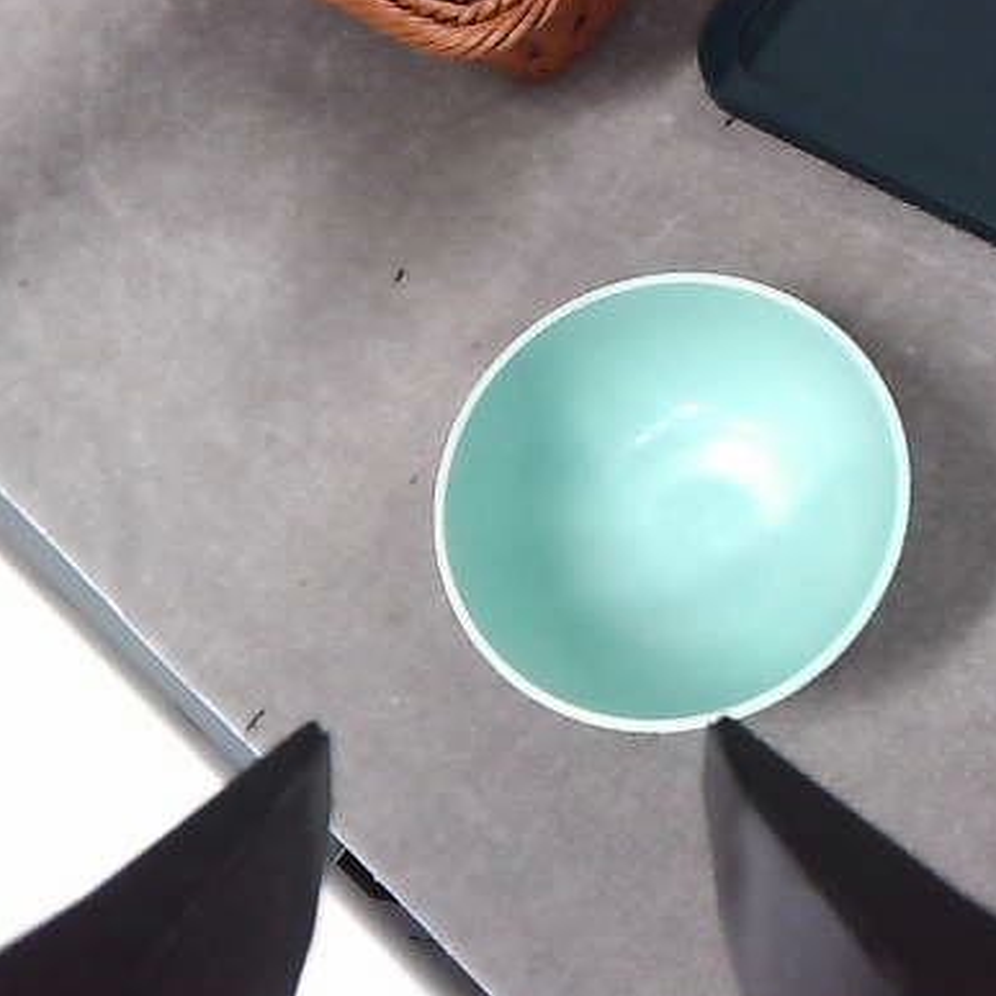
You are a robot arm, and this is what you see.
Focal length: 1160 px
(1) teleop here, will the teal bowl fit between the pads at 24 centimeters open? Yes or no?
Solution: yes
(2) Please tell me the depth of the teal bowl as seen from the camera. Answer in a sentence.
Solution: The teal bowl sits 34.2 centimeters from the camera.
